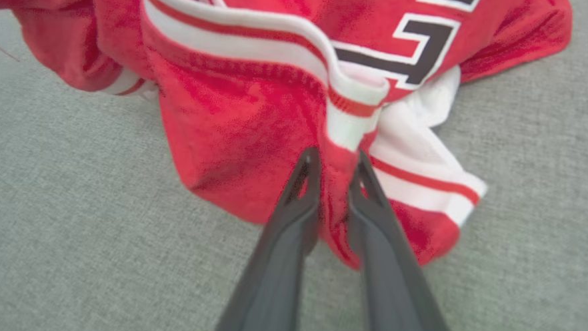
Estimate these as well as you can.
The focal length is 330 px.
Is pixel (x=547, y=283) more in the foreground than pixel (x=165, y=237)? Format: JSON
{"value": true}
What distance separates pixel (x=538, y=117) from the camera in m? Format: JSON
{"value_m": 0.121}
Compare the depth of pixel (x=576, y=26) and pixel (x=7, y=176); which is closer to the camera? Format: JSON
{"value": "pixel (x=576, y=26)"}
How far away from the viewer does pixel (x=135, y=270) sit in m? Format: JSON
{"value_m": 0.142}
